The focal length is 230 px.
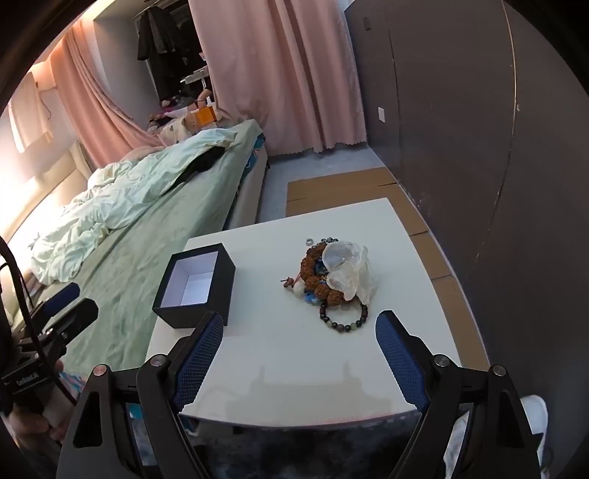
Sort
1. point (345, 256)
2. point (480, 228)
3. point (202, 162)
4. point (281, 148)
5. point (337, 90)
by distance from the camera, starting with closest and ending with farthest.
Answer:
point (345, 256) → point (480, 228) → point (202, 162) → point (337, 90) → point (281, 148)

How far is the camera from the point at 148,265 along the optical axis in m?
0.462

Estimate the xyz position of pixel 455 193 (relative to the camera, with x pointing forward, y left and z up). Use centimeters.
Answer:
(64.7, -55.9, 21.4)

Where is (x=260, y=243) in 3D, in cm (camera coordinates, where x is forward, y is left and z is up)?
(41.9, 7.0, 2.0)

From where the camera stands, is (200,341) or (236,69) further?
(236,69)

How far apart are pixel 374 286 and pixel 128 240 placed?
2.392 ft

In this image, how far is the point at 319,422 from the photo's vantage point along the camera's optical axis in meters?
0.191

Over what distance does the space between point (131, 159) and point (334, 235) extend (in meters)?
1.584

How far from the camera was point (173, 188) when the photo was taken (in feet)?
2.544

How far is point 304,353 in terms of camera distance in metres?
0.256

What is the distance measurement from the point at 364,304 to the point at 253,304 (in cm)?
15.9

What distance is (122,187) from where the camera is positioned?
3.151 feet

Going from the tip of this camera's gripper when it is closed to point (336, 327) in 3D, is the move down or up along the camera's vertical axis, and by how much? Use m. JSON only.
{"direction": "down", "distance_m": 0.054}

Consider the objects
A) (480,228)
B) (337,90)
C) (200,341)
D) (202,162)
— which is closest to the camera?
(200,341)

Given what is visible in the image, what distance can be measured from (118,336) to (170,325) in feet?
0.552

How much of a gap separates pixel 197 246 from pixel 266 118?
1442 mm

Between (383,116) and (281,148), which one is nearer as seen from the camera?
(383,116)

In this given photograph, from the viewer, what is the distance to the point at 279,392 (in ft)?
0.740

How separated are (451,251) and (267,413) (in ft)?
2.826

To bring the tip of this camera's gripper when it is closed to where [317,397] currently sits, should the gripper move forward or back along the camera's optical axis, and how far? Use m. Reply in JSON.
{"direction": "forward", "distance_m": 0.084}

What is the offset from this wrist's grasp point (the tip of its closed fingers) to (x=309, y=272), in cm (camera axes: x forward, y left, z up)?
(16.9, -1.4, 1.2)

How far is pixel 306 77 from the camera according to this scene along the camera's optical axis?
1.218 metres

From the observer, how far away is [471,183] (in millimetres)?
530

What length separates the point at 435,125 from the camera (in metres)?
0.633

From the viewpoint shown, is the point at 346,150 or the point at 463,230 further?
the point at 346,150

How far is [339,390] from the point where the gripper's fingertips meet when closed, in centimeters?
14.7

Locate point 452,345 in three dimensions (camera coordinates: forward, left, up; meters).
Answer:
(0.203, -0.180, -0.106)
